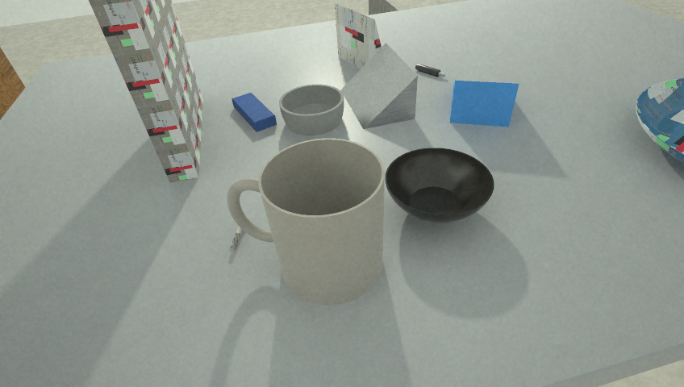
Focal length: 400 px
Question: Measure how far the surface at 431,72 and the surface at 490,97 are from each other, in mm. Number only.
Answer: 153

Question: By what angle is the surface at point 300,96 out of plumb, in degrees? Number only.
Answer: 6

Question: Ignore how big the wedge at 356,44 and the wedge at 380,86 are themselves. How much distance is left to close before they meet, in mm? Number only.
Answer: 19

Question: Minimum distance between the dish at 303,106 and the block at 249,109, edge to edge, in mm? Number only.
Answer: 9

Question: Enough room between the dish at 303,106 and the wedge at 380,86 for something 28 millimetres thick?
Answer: No

